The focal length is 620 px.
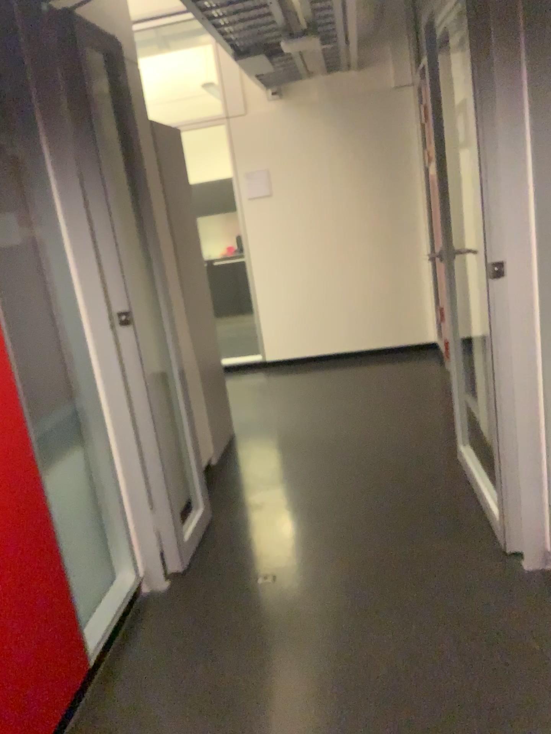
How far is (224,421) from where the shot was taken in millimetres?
3715

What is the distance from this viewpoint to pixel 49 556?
1763 mm

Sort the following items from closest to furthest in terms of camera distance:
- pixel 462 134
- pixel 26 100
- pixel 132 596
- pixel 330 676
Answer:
pixel 330 676 → pixel 26 100 → pixel 132 596 → pixel 462 134

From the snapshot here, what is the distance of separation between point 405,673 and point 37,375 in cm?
143

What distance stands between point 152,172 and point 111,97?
384mm

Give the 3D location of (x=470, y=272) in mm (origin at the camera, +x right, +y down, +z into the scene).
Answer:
(978, -431, 3070)

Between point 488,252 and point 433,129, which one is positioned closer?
point 488,252

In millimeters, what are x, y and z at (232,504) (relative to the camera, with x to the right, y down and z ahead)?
(-203, 710, 3004)

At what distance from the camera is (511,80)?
1.83 m

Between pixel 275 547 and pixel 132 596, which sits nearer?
pixel 132 596

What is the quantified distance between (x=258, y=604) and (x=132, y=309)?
1203 mm

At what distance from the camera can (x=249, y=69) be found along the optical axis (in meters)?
3.79

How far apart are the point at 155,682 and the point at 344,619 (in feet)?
2.09

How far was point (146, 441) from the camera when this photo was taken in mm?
2346

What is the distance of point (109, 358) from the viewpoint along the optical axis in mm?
2215

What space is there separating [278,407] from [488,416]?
7.02 ft

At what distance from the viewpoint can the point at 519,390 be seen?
2.04 m

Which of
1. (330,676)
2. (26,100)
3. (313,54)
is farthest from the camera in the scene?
(313,54)

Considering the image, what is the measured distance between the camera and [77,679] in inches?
73.3

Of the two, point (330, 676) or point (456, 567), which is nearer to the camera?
point (330, 676)

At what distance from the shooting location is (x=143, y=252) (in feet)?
8.44

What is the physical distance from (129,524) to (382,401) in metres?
2.27

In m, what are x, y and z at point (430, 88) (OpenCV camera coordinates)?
(0.70, -1.21, 2.76)
